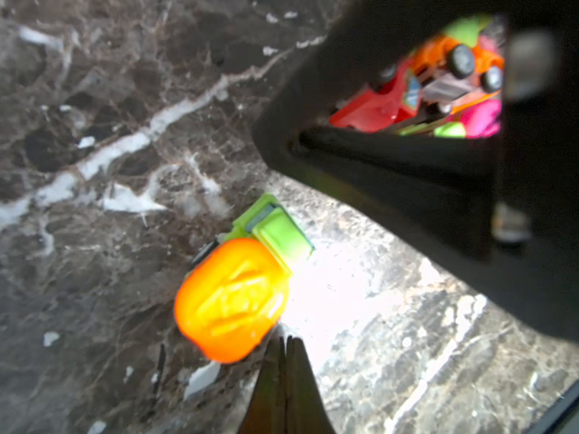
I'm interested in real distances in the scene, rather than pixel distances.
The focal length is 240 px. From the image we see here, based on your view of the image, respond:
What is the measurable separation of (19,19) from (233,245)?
0.097 meters

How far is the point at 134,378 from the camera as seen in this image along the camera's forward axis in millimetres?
89

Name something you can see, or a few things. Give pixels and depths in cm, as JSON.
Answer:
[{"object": "green-and-orange truck", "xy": [236, 293], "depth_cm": 6.4}]

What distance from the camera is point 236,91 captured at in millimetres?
98

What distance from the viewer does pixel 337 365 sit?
0.117 m

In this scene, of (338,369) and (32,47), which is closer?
(32,47)

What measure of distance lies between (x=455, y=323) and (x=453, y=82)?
12.0 cm

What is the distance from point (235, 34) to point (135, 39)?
1.44 inches

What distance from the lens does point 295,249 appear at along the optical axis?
7.6cm

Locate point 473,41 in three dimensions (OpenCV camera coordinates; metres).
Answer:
(0.080, -0.072, 0.105)

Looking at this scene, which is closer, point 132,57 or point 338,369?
point 132,57

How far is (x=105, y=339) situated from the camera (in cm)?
8.6

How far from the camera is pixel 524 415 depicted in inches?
6.45

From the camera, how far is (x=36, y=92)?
0.254 ft

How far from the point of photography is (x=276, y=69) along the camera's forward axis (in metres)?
0.103

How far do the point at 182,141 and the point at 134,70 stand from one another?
2.8 centimetres

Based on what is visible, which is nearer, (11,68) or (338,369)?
(11,68)

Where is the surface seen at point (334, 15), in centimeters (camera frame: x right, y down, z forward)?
(2.1, -8.9, 11.2)
